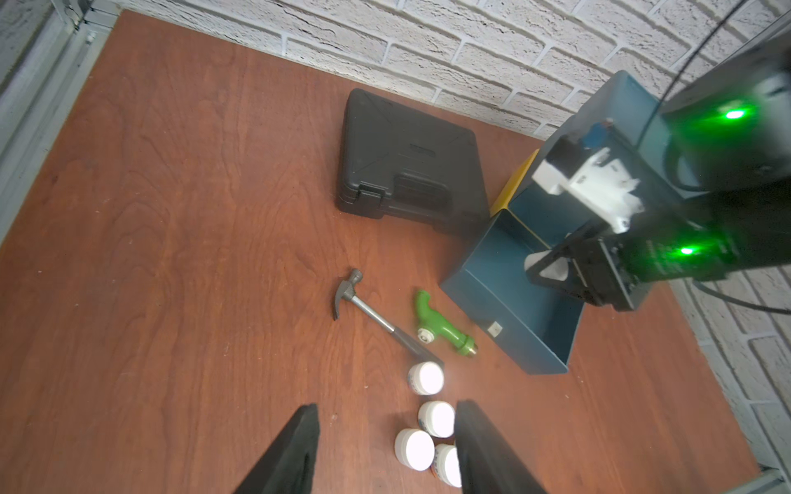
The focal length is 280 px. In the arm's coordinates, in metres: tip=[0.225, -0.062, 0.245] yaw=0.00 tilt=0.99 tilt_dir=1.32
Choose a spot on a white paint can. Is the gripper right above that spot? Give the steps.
White paint can: at (555, 269)
Spot straight below the gripper: (310, 407)
Gap right in the image ≈ 0.244 m
Gap up in the image ≈ 0.130 m
Image right, in the arm's axes = (cos(yaw), sin(yaw)) = (cos(0.00), sin(0.00)) = (1.000, 0.000)
Image up, in the arm's axes = (-sin(yaw), cos(yaw)) = (0.000, 1.000)
Move = gap right × image right + gap up × image up = 0.244 × (1.000, 0.000) + 0.130 × (0.000, 1.000) = (0.244, 0.130) m
Target = tip + move = (0.225, -0.062) + (0.244, 0.130) = (0.469, 0.068) m
Distance to move = √(0.244² + 0.130²) = 0.276 m
Lined up (within 0.02 m)? 0.276 ≥ 0.02, so no
